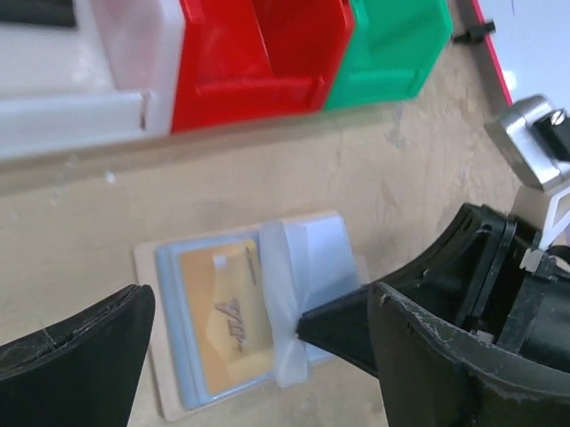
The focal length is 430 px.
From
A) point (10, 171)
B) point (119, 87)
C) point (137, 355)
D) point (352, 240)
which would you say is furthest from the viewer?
point (352, 240)

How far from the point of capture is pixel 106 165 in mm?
244

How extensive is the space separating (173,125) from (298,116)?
4.03 inches

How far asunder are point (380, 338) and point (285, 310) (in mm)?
134

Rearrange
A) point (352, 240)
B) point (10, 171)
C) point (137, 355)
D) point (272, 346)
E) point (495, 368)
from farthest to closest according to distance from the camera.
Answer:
1. point (352, 240)
2. point (272, 346)
3. point (10, 171)
4. point (137, 355)
5. point (495, 368)

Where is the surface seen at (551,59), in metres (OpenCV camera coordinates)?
(0.299, -0.173, 0.482)

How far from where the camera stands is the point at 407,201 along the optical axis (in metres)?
0.408

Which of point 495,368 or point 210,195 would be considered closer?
point 495,368

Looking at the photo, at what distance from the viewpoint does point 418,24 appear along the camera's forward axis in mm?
358

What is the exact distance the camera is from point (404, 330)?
0.105 m

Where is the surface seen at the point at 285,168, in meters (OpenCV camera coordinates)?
(0.000, -0.034, 0.323)

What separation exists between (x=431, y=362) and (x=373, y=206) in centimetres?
29.6

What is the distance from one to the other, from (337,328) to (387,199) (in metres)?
0.180

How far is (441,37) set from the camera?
0.345 meters

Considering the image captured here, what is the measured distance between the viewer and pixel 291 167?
0.328m

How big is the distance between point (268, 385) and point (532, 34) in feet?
1.545

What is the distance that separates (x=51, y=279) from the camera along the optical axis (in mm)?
219

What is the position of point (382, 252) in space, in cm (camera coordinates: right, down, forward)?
(8.6, 3.5, 37.6)

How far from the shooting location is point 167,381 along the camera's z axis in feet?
0.812

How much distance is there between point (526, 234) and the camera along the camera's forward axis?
201 mm

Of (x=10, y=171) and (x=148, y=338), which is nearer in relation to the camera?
(x=148, y=338)

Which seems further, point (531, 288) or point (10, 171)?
point (10, 171)

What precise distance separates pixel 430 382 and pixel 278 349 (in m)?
0.175
